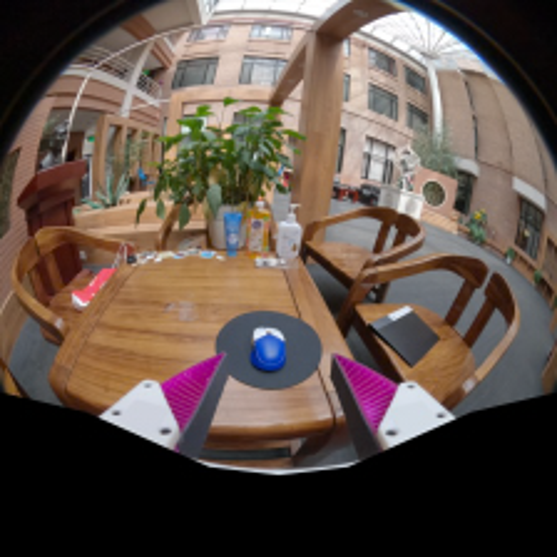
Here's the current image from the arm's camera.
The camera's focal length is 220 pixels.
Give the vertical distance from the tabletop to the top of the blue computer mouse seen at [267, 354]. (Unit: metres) Approx. 0.043 m
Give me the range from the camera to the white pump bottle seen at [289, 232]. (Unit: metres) Approx. 0.765 m
